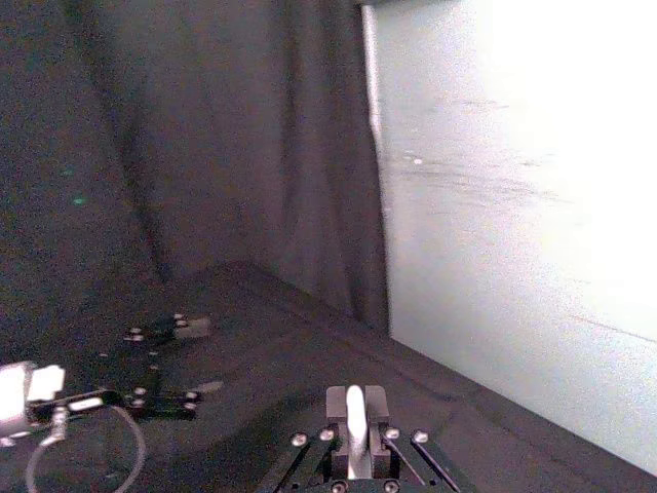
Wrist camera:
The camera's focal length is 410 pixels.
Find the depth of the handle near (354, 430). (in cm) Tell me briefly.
Along the camera's viewing axis, the handle near (354, 430) is 14.2 centimetres out.

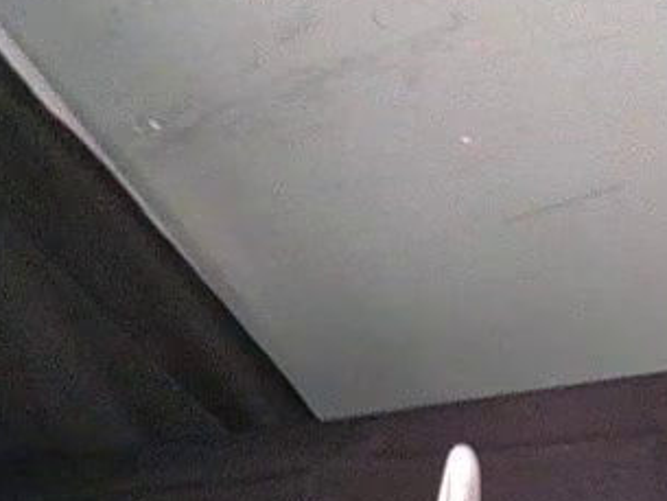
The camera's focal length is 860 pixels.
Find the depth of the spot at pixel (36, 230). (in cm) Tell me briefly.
Along the camera's viewing axis, the spot at pixel (36, 230) is 97.5 centimetres out.

